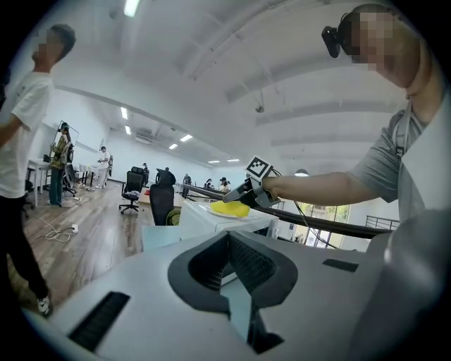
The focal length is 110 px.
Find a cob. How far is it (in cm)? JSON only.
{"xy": [230, 208], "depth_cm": 35.7}
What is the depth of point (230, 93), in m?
2.46
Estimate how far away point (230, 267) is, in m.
0.31
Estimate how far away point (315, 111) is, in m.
2.23
